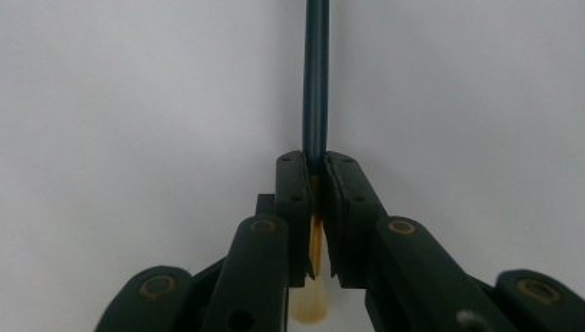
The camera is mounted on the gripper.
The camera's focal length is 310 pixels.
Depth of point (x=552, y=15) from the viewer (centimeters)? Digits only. 11.6
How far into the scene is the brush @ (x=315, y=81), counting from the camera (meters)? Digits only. 0.086
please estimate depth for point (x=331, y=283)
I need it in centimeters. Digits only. 10.7
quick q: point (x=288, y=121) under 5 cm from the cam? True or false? False.
